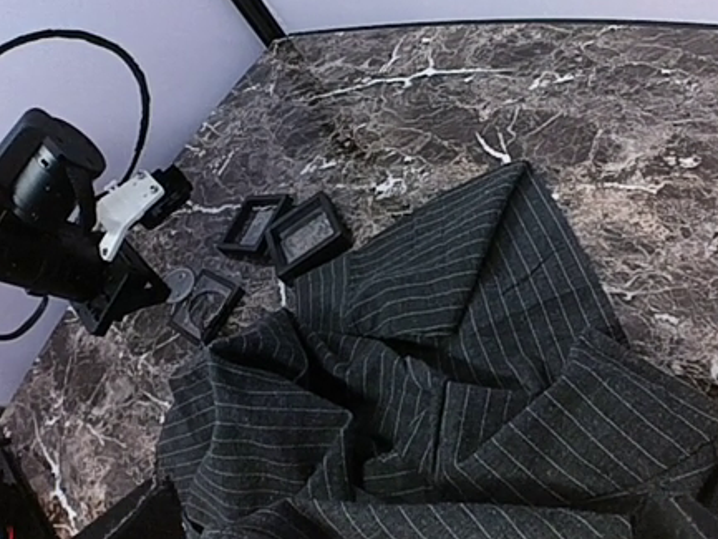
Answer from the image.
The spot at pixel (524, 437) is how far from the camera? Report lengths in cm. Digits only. 26.7
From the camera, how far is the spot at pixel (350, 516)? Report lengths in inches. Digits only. 9.9
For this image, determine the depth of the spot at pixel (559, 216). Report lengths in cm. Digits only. 39.8
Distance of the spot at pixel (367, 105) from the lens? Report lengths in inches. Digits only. 23.8
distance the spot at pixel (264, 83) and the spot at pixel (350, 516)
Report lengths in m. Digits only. 0.649
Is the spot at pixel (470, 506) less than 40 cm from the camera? Yes
